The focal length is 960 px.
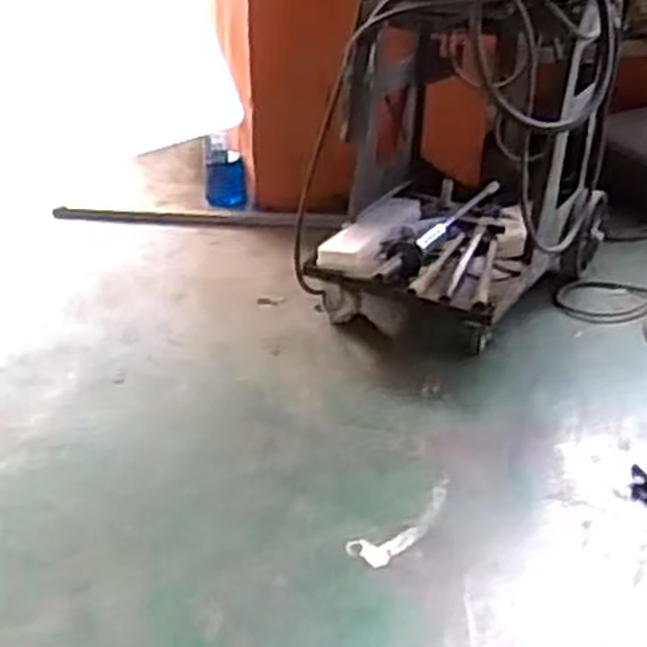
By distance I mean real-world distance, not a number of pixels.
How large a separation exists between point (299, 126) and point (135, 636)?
125.0 cm

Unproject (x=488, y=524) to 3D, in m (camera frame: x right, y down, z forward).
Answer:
(0.242, 0.296, 1.436)

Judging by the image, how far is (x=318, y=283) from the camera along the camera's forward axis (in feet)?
6.330

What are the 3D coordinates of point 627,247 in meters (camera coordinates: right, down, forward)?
(0.656, -0.166, 2.088)

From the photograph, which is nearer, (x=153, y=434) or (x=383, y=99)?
(x=153, y=434)

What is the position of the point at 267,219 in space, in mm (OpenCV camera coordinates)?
(-136, -252, 2287)

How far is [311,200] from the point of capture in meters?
1.853

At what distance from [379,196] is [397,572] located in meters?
0.988

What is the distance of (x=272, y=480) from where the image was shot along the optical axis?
4.883 ft

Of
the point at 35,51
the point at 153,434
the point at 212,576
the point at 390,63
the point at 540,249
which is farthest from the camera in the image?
the point at 35,51

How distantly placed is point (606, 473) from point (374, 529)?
402mm

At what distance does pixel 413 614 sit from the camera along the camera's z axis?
4.245 feet

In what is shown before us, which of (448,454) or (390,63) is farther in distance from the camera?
(390,63)

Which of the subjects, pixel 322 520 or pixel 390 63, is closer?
pixel 322 520

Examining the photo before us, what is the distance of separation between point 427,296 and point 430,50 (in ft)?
1.991

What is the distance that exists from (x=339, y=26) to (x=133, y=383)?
0.857 m

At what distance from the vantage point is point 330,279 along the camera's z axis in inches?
73.32

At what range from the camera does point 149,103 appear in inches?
106.44

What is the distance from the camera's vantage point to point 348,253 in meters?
1.876

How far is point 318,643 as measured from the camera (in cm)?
125.5

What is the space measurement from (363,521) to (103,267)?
0.980 m

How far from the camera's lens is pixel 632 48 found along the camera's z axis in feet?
7.382

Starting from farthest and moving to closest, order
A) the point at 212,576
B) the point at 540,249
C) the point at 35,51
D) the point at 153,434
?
the point at 35,51 > the point at 540,249 > the point at 153,434 > the point at 212,576
